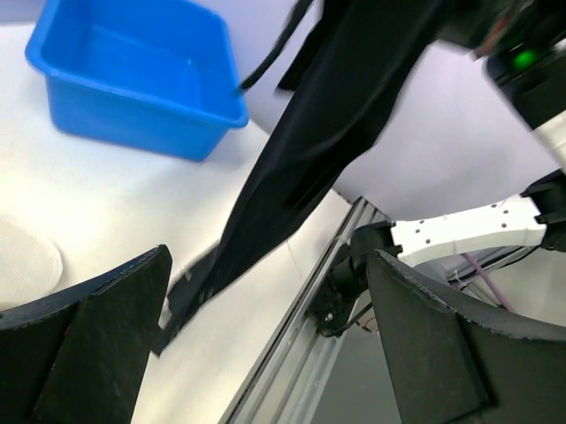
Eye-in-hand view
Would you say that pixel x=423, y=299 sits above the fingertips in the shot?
no
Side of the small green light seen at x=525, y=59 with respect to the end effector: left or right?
right
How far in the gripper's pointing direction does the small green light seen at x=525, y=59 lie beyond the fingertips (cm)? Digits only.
21.2
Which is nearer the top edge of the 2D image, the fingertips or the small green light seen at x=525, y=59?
the small green light seen at x=525, y=59
